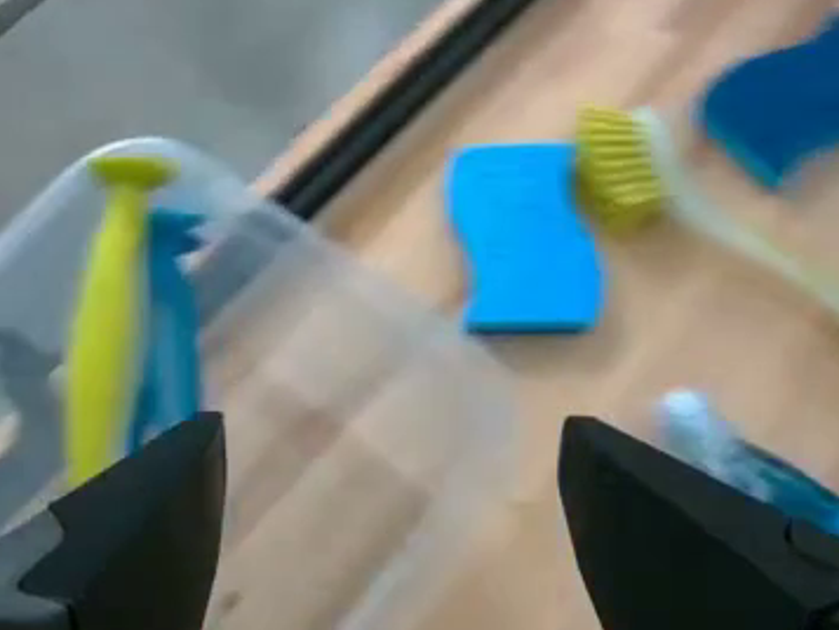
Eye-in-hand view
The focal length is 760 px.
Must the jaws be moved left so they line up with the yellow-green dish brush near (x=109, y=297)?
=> yes
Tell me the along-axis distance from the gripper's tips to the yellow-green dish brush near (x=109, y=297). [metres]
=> 0.140
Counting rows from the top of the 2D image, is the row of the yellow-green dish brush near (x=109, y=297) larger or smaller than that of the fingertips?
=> smaller
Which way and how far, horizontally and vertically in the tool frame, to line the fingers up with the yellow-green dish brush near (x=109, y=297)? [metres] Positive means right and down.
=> -0.085, 0.020
